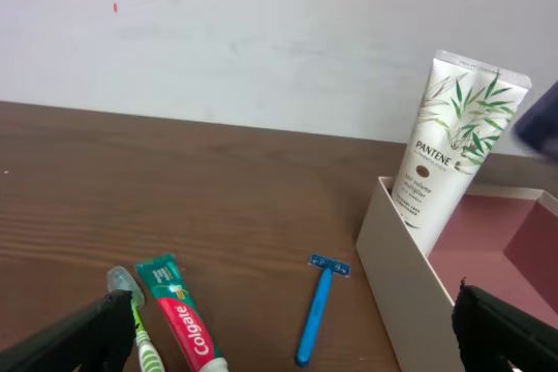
> If this photo were flipped horizontally, which side would the toothpaste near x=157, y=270 be on, right or left?
right
> Would a small leftward step of the gripper, as seen by the wrist camera, shrink its side-to-side gap to the toothpaste?
yes
